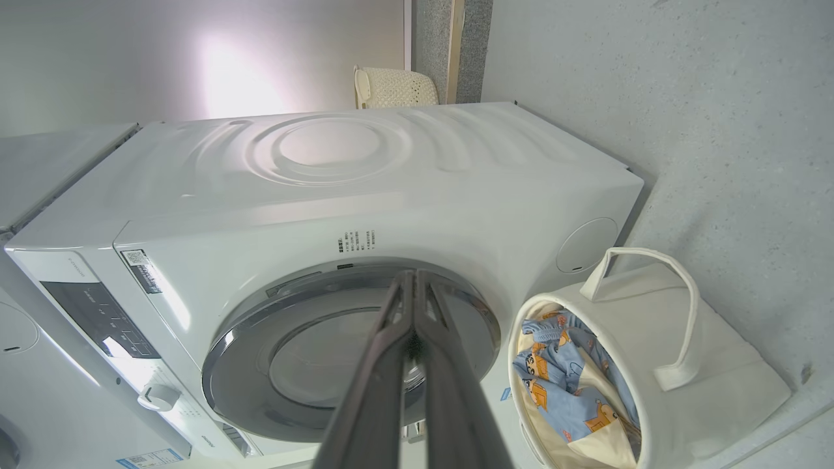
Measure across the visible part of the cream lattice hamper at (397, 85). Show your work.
Physical span ≈ 25.2 cm
Opposite edges: (354, 87), (434, 84)
Apparent span = √((434 - 354)² + (87 - 84)²) = 80 px
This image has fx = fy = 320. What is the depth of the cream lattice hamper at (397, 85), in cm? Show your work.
Depth = focal length × physical span / apparent span = 320 × 25.2 / 80 = 100.8 cm
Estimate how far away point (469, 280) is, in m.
0.503
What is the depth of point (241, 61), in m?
1.059
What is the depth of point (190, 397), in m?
0.499
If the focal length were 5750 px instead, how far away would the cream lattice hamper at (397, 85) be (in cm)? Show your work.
Depth = focal length × physical span / apparent span = 5750 × 25.2 / 80 = 1811.2 cm
